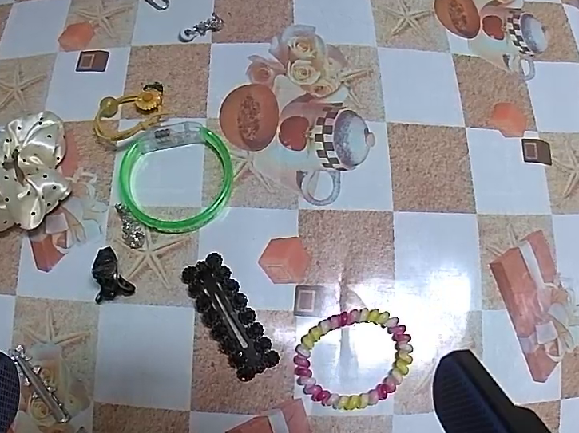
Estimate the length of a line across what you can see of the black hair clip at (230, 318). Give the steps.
True size ≈ 7.9 cm
Opposite edges: (198, 263), (261, 372)
Apparent size = √((261 − 198)² + (372 − 263)²) = 126 px
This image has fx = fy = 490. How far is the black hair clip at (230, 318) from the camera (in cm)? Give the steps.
Depth = focal length × true size / apparent size = 490 × 7.9 / 126 = 30.7 cm
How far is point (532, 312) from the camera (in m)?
0.28
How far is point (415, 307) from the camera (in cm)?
29.6
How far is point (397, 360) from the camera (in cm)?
28.5
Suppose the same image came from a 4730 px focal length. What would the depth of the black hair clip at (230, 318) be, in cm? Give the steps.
Depth = focal length × true size / apparent size = 4730 × 7.9 / 126 = 296.6 cm
